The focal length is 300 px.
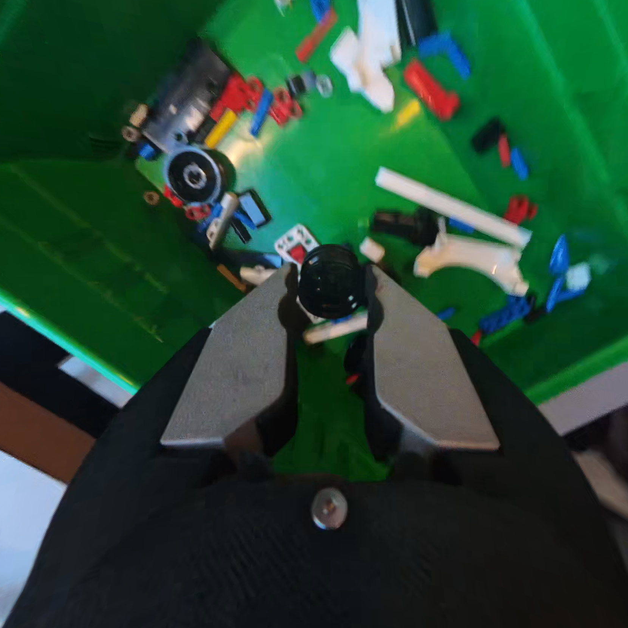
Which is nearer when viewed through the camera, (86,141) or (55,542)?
(55,542)

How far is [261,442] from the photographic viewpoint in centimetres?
7.2

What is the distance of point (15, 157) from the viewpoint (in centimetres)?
13.7

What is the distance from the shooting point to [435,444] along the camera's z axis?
0.206 feet

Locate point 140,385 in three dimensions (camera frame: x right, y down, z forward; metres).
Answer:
(-0.069, 0.028, 0.129)

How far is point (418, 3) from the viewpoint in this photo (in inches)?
5.07

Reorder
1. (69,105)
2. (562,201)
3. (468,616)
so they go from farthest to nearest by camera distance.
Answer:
(562,201) → (69,105) → (468,616)

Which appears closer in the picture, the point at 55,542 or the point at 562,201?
the point at 55,542

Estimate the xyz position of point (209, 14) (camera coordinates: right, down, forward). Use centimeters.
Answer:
(-5.0, -14.4, 14.1)

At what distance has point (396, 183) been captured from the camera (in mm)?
165

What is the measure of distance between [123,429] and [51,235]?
11.1 cm

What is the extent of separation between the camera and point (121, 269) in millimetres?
150

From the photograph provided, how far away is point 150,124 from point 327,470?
0.702 ft

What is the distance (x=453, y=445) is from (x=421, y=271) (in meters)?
0.135

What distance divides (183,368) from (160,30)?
5.97 inches

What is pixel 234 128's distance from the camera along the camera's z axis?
0.548 ft

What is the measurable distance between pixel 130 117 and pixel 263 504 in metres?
0.199

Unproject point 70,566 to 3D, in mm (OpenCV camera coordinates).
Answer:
(-37, 38, 52)

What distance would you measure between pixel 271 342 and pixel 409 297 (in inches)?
1.99

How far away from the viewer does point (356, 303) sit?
13.6 cm

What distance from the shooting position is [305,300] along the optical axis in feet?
0.450

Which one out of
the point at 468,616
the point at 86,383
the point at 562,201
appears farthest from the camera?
the point at 86,383

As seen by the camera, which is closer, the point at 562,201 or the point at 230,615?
the point at 230,615
